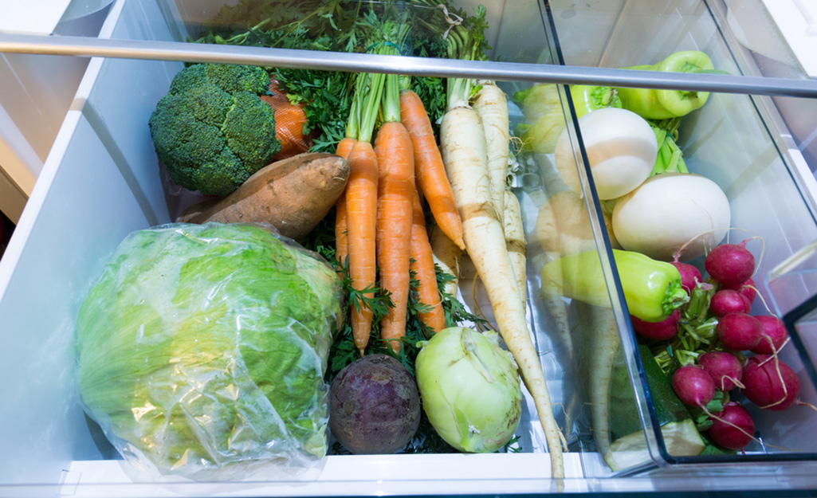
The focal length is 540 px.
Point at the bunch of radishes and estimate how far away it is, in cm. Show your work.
Location: (726, 347)
Endpoints: (710, 252), (744, 446)
Size in pixels = √((744 − 710)² + (446 − 252)²) = 197 px
Physical size ≈ 13.0 cm
Distance from the camera = focal length × physical size / size in pixels = 540 × 13.0 / 197 = 35.6 cm
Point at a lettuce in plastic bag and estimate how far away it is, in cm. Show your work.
Location: (209, 351)
Endpoints: (76, 329), (324, 368)
Size in pixels = √((324 − 76)² + (368 − 329)²) = 251 px
Physical size ≈ 15.1 cm
Distance from the camera = focal length × physical size / size in pixels = 540 × 15.1 / 251 = 32.5 cm
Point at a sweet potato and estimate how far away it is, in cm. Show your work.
Location: (281, 195)
Endpoints: (176, 220), (348, 175)
Size in pixels = √((348 − 176)² + (220 − 175)²) = 178 px
Physical size ≈ 13.7 cm
Distance from the camera = focal length × physical size / size in pixels = 540 × 13.7 / 178 = 41.6 cm
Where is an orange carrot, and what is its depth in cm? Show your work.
Location: (394, 224)
Endpoints: (394, 121), (395, 351)
Size in pixels = √((395 − 394)² + (351 − 121)²) = 230 px
Physical size ≈ 19.0 cm
Distance from the camera = focal length × physical size / size in pixels = 540 × 19.0 / 230 = 44.6 cm
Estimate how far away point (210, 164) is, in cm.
42.4
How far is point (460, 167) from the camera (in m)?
0.478
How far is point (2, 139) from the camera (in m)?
0.410
